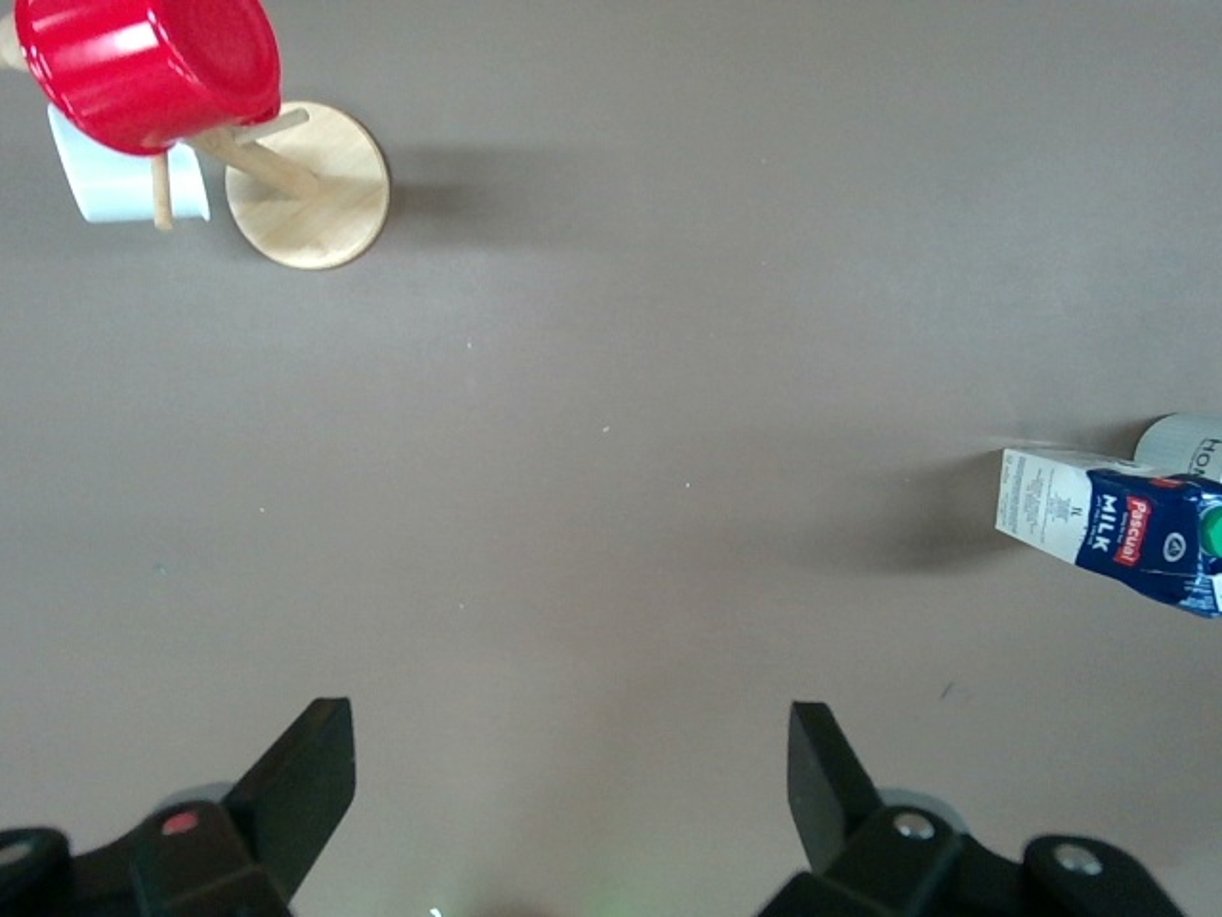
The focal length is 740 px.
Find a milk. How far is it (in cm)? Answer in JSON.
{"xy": [1110, 526], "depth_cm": 49.6}
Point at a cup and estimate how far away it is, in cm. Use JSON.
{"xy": [1188, 442], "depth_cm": 56.6}
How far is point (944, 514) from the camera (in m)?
0.630
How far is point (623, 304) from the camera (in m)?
0.599
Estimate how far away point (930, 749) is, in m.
0.668
